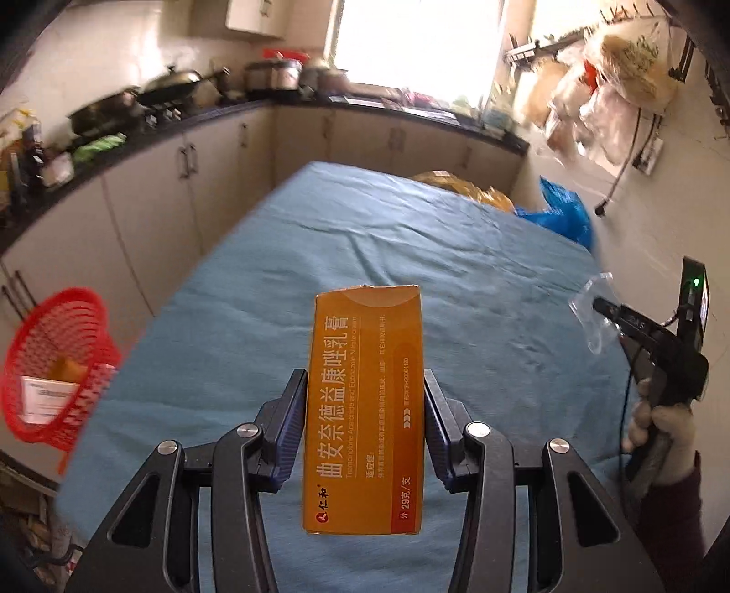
Measured from the camera, is the spot at pixel (464, 150) farther than the spot at pixel (566, 443)? True or false? true
Measured from the camera, is the spot at pixel (417, 491) farther than the spot at pixel (344, 366)? True or false? false
Measured from the camera, is the spot at pixel (320, 284) farther than the spot at pixel (465, 142)? True or false? false
From this vantage point, how far off is the spot at pixel (346, 380)? I need it in mm. 106
Find the distance between the spot at pixel (464, 150) and the spot at pixel (344, 366). I need it in mm. 1532
